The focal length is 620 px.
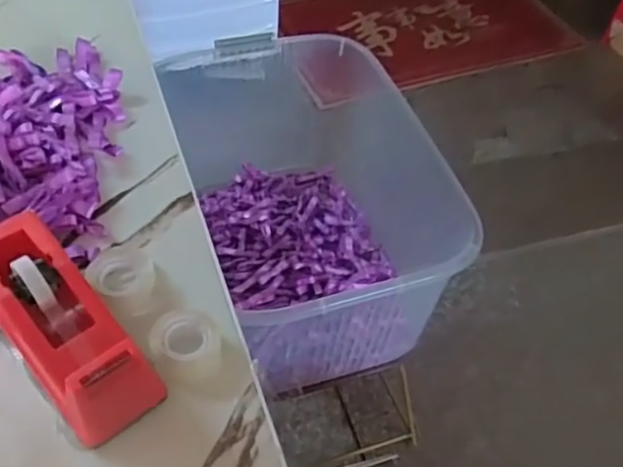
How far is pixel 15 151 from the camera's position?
50.4 centimetres

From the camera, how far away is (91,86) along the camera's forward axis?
23.52 inches

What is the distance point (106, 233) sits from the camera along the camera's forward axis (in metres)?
0.499

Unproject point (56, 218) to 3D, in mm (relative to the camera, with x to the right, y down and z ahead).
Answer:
(-201, -11, 486)

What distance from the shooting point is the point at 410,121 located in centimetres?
88.4

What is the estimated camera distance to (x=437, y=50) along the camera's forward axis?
2222mm

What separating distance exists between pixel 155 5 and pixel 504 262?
1165 millimetres

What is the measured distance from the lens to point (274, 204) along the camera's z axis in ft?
3.432

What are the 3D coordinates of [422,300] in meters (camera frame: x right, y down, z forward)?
(0.154, 0.094, 0.860)

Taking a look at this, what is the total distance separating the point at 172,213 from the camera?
52.3cm

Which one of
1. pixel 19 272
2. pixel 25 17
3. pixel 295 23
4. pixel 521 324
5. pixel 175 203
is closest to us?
pixel 19 272

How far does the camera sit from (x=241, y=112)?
6.027 feet

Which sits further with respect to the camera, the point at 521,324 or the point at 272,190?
the point at 521,324

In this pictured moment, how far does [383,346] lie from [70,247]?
1.667 feet

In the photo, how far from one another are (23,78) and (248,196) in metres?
0.485

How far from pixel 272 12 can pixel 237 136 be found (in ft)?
1.158

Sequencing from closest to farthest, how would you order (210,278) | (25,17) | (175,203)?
(210,278) → (175,203) → (25,17)

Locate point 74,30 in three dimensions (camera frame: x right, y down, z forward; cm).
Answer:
(-25.9, -22.0, 69.0)

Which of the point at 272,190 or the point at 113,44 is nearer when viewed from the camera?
the point at 113,44

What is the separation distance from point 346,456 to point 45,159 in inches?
33.42

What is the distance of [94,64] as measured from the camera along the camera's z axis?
64.2 centimetres

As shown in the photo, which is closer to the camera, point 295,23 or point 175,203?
point 175,203

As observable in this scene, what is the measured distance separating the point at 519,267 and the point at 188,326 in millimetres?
1243
